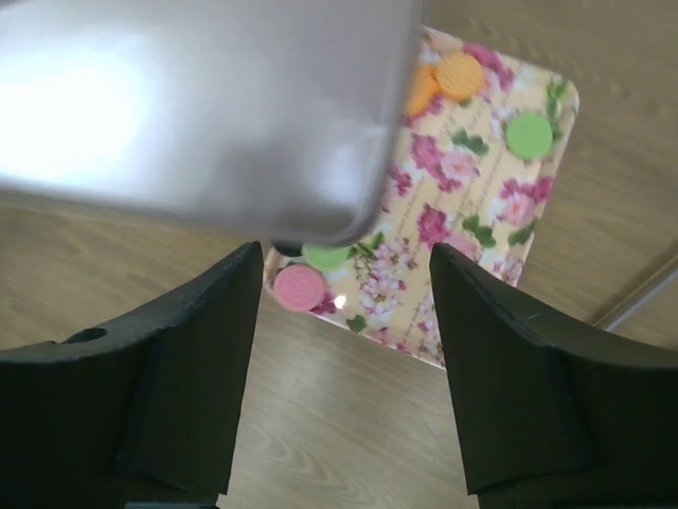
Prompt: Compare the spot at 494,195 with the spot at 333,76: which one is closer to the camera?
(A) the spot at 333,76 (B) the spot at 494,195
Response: A

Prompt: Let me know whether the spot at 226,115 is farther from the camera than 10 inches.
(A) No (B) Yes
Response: A

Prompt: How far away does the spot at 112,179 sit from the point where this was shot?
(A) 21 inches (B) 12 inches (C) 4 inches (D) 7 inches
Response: D

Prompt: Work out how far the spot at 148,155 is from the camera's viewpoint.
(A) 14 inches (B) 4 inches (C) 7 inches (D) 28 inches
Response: C

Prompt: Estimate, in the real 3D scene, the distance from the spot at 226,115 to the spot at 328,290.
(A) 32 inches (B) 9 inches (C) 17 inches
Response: B

